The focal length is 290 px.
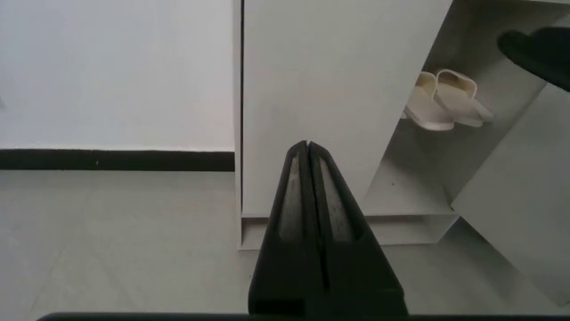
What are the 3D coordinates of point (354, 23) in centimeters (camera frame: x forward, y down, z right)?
(27.9, -13.4, 6.9)

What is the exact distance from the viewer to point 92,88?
1.771 ft

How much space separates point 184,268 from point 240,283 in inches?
4.17

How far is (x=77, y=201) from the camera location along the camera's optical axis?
0.599 metres

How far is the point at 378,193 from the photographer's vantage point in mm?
551

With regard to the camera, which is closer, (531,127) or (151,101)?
(531,127)

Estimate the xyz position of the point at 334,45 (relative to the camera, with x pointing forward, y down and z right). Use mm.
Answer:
(291, -118, 52)

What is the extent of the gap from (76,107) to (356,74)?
539 mm

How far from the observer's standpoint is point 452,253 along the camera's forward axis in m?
0.609

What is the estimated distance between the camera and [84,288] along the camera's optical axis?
48.3 cm

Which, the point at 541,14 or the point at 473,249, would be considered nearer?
the point at 541,14

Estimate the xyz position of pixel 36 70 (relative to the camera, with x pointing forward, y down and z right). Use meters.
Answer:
(0.510, -0.162, -0.432)

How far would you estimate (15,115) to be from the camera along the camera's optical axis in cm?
56.2

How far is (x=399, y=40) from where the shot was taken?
0.976 ft

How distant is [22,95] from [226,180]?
412 millimetres

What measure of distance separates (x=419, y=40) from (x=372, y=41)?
5.1 cm

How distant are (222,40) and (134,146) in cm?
31.0

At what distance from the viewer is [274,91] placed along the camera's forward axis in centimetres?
31.6

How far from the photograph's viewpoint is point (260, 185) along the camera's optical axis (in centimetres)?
41.4

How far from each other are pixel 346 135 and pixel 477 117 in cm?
21.3
